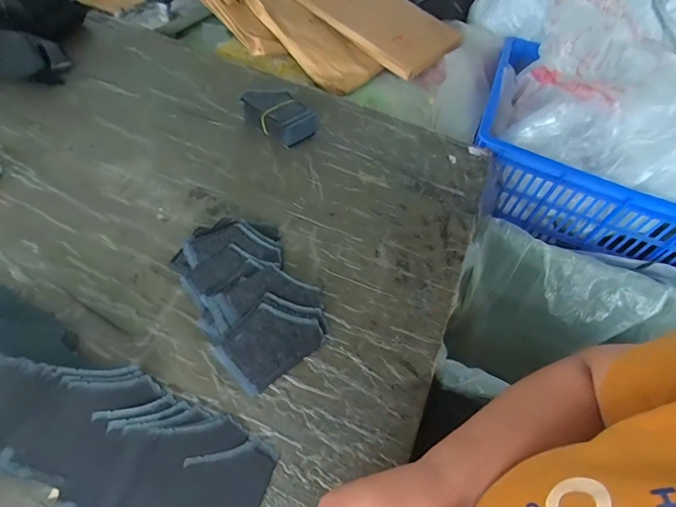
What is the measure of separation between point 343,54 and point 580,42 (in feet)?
1.51

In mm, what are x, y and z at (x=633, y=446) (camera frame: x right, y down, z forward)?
(165, 108, 227)

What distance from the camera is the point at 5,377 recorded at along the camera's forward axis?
0.35 m

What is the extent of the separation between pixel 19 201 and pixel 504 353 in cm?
91.4

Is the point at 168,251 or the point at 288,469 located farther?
the point at 168,251

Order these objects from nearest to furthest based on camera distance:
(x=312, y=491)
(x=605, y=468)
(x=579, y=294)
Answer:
(x=605, y=468), (x=312, y=491), (x=579, y=294)

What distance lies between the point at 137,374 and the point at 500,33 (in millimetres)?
1058

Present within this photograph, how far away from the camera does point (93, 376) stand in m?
0.38

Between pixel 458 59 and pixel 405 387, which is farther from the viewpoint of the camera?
pixel 458 59

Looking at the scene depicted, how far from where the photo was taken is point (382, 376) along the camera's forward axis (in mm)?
439

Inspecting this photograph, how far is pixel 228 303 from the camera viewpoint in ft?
1.48

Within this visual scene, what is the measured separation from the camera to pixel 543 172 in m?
0.71

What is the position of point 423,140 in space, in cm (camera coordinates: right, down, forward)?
(14.9, -19.7, 70.7)

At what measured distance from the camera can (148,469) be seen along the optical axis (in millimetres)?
354

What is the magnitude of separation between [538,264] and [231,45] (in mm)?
759

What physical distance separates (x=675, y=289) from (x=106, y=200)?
909 mm

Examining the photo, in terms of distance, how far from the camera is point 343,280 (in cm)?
51.3

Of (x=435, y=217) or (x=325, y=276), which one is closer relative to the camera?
(x=325, y=276)

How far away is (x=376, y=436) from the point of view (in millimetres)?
399

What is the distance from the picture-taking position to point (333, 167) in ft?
2.10

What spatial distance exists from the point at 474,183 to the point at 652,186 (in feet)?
1.07

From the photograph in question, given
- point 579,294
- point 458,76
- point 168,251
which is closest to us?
point 168,251

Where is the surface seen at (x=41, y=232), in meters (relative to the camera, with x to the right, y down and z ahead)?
(-0.371, -0.026, 0.506)
